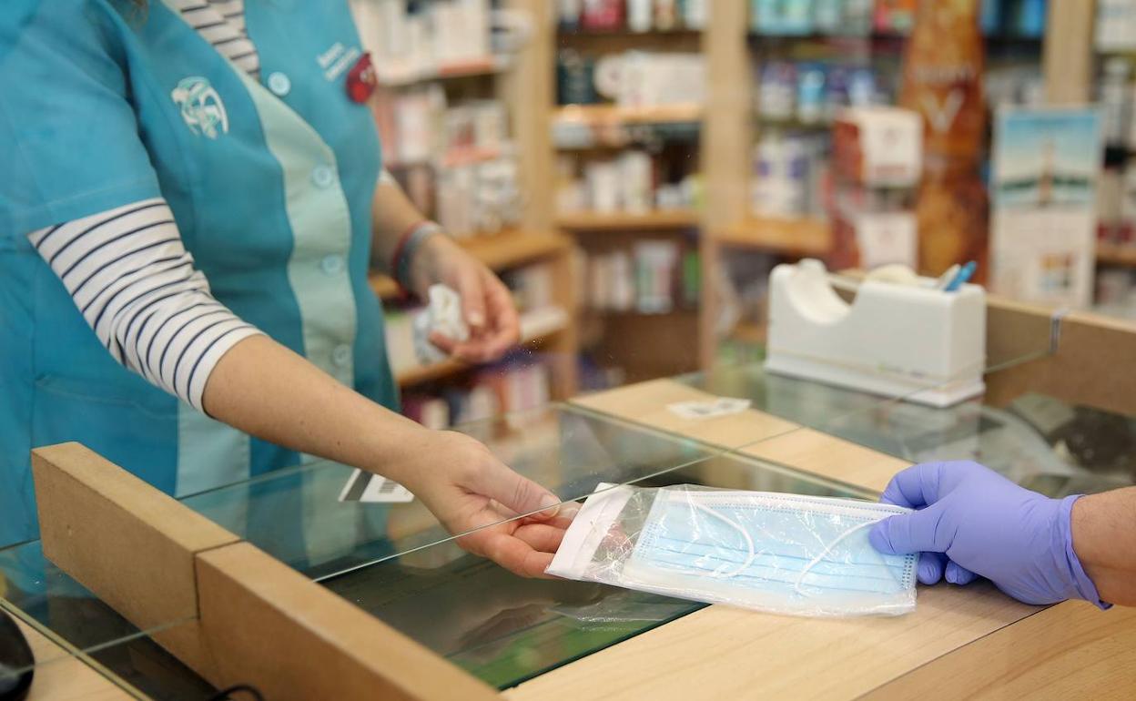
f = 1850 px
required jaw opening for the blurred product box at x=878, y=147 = 0.12 m
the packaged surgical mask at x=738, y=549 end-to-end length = 0.21 m
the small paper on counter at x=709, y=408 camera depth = 1.35 m
